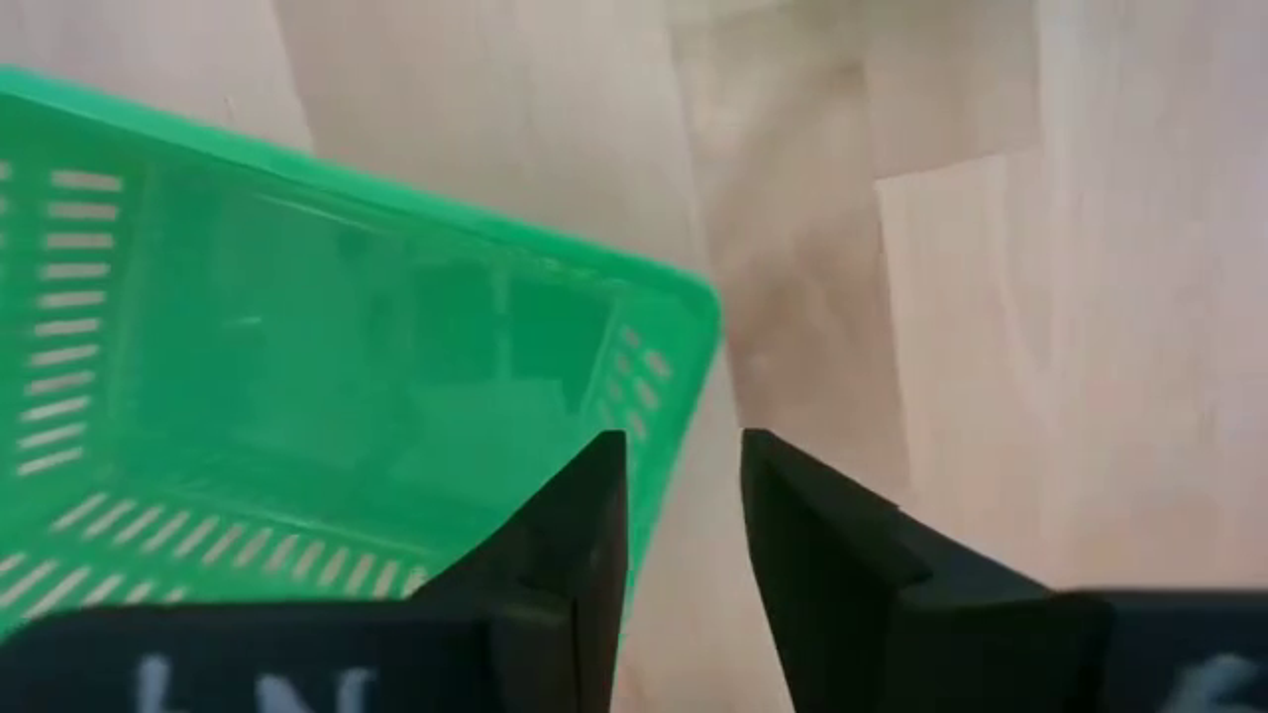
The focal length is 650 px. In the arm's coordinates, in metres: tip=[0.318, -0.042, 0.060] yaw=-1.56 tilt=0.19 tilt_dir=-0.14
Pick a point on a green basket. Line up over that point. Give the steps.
Green basket: pixel (298, 377)
Going straight down, the gripper lands at: (665, 383)
Offset right in the image ≈ -0.099 m
Offset up in the image ≈ 0.002 m
Image right, in the arm's axes = (cos(yaw), sin(yaw)) = (cos(-1.56), sin(-1.56)) = (0.011, -1.000)
Image up, in the arm's axes = (-sin(yaw), cos(yaw)) = (1.000, 0.011)
Move = offset right * image right + offset up * image up = -0.099 * (0.011, -1.000) + 0.002 * (1.000, 0.011) = (0.001, 0.099) m
Target = tip + move = (0.318, -0.042) + (0.001, 0.099) = (0.319, 0.057) m
Distance to move = sqrt(0.001^2 + 0.099^2) = 0.099 m
Lined up before the move (within 0.02 m)? 0.099 >= 0.02, so no
